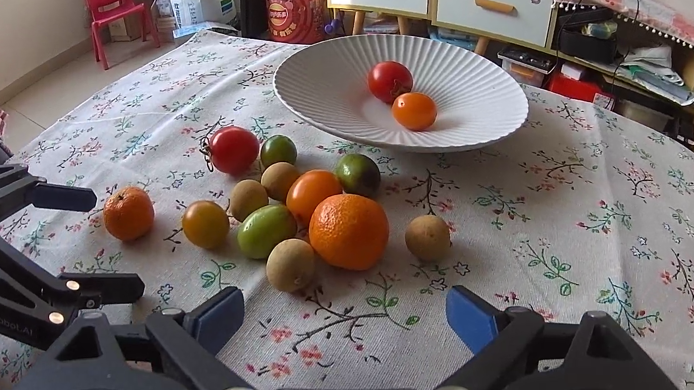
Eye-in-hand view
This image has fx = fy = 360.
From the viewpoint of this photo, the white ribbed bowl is 30.5 centimeters away.
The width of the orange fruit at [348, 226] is 4.0 centimeters.
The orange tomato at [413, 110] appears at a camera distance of 26.8 centimeters.
